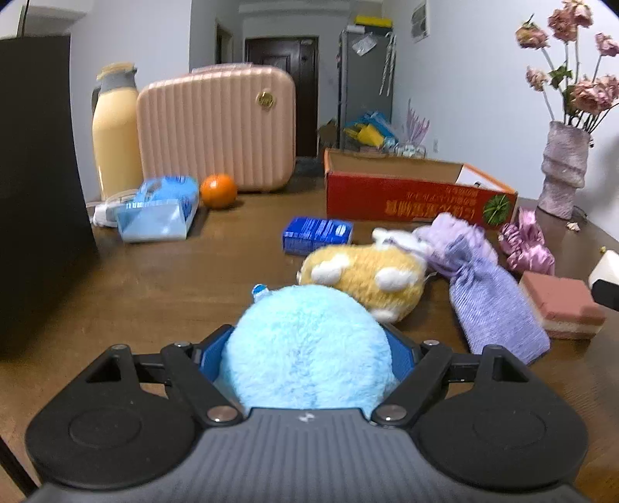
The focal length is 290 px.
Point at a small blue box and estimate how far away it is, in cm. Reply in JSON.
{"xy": [317, 234], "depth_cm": 32.0}
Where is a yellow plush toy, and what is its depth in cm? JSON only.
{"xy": [368, 279], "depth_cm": 21.2}
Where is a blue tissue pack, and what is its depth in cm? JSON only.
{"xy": [159, 209], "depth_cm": 34.0}
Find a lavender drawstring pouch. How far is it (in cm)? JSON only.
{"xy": [491, 298], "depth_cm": 18.7}
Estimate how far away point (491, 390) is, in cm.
6.1
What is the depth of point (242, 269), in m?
0.304
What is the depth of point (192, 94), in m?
0.421
